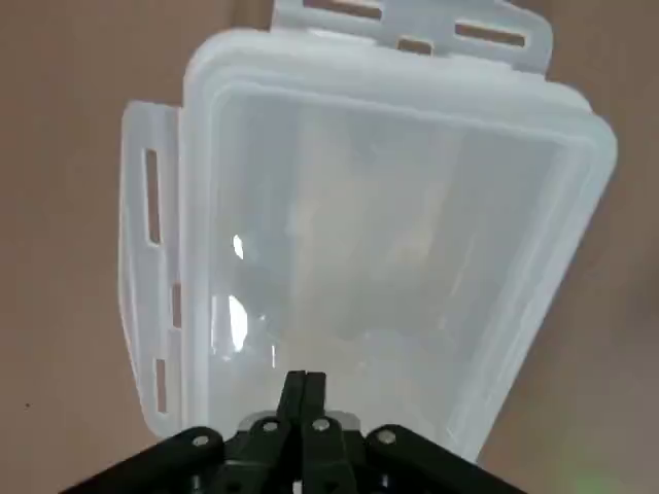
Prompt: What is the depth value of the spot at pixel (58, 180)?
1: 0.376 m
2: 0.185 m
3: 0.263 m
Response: 3

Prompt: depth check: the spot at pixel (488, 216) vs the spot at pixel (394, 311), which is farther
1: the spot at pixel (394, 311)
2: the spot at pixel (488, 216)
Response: 1

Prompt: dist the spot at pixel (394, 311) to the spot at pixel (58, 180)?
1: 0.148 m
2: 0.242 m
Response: 2

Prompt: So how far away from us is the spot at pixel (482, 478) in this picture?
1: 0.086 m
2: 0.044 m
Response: 1

